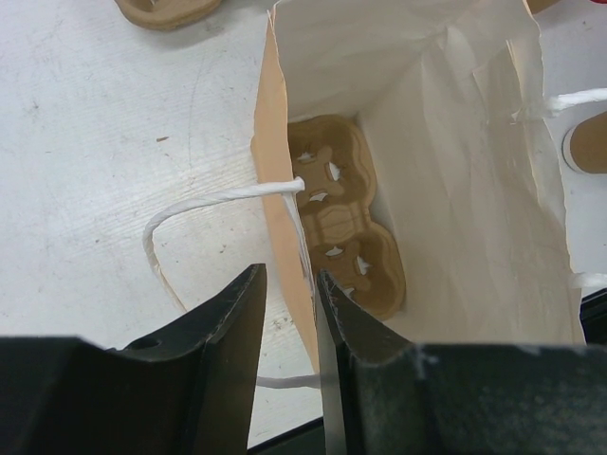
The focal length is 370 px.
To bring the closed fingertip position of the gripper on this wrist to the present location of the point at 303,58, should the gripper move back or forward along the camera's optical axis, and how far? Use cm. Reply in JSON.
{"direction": "forward", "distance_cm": 7.9}

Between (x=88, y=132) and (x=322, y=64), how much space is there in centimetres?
26.2

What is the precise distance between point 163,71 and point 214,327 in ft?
1.221

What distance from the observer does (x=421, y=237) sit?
12.89 inches

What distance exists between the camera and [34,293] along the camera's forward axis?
1.212ft

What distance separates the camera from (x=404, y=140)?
31.5cm

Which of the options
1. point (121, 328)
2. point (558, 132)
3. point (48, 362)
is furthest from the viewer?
point (558, 132)

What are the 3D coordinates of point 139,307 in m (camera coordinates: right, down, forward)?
(-0.168, 0.079, 0.385)

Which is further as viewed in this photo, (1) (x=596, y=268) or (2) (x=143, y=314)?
(1) (x=596, y=268)

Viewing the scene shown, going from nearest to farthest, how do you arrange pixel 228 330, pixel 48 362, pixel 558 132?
pixel 48 362 → pixel 228 330 → pixel 558 132

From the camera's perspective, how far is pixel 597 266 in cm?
46.3

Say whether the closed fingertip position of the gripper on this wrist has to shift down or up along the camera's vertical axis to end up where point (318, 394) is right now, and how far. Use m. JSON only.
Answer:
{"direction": "down", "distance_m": 0.166}

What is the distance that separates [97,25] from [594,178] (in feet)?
1.953

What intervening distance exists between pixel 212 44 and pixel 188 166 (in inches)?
5.17

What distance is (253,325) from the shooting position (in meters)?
0.117

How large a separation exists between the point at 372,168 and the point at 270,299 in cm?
17.4

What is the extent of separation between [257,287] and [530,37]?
18.0 cm

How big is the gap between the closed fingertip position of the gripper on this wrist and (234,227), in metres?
0.257

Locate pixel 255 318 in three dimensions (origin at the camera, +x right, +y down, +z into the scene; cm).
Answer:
(-1.5, 2.8, 12.2)

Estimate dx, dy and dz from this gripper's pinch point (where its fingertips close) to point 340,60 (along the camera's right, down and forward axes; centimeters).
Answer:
(3.1, -13.1, 9.6)

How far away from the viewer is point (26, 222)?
1.202ft

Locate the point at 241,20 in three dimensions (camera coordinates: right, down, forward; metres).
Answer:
(-0.064, -0.224, 0.392)

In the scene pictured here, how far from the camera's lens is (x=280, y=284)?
401mm

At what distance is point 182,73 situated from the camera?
385mm

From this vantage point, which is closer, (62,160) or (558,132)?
(62,160)

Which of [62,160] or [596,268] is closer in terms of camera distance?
[62,160]

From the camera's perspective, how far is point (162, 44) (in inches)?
15.02
